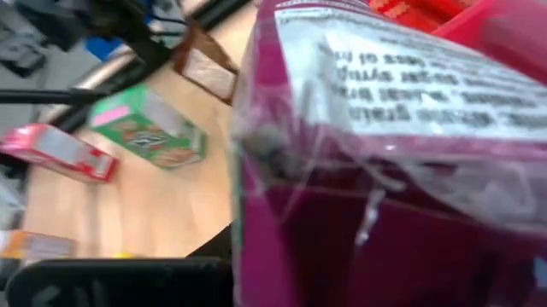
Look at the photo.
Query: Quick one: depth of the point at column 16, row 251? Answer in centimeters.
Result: 35.3 centimeters or so.
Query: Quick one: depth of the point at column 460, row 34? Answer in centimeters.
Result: 25.3 centimeters or so.
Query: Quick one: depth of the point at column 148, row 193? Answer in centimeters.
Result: 39.9 centimeters or so.
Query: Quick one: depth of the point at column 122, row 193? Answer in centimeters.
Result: 42.2 centimeters or so.
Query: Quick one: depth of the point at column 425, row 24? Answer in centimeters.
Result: 32.8 centimeters or so.
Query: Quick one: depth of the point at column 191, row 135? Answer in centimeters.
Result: 36.5 centimeters or so.
